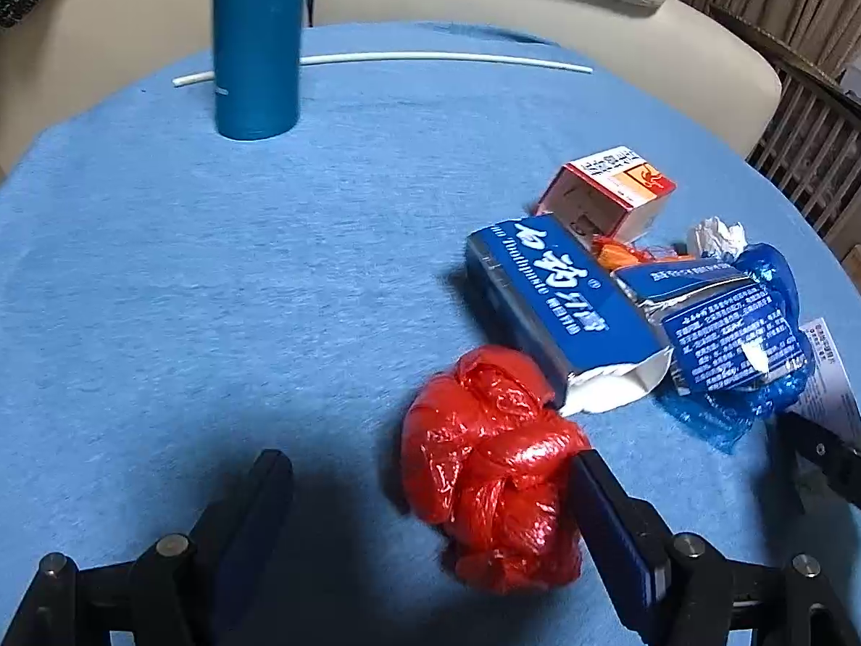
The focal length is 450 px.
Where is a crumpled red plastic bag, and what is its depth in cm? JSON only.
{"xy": [493, 481], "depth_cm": 11.4}
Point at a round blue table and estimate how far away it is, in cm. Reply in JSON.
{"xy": [175, 292], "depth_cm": 18.1}
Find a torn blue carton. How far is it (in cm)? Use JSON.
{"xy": [566, 307], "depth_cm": 16.4}
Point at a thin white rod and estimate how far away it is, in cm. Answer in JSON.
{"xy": [384, 56], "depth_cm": 42.3}
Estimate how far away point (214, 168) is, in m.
0.243
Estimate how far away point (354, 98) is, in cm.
33.4
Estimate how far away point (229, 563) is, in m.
0.070
